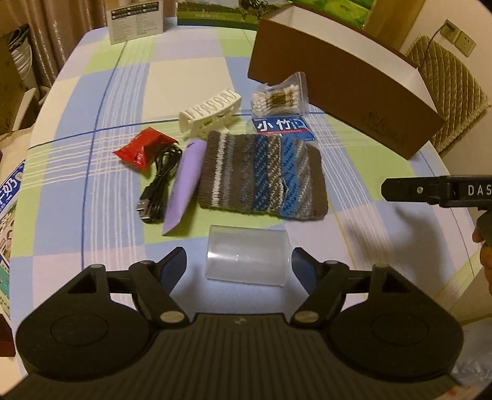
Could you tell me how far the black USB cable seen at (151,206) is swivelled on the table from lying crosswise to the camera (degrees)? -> 84
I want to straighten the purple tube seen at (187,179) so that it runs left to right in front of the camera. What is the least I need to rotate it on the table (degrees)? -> 83
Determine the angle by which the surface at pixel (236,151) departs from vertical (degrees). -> 53
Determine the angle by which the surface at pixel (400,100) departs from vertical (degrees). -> 2
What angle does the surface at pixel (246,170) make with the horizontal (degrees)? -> 14
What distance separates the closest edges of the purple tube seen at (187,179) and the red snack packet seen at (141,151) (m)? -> 0.021
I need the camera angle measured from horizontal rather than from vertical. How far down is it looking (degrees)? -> 61
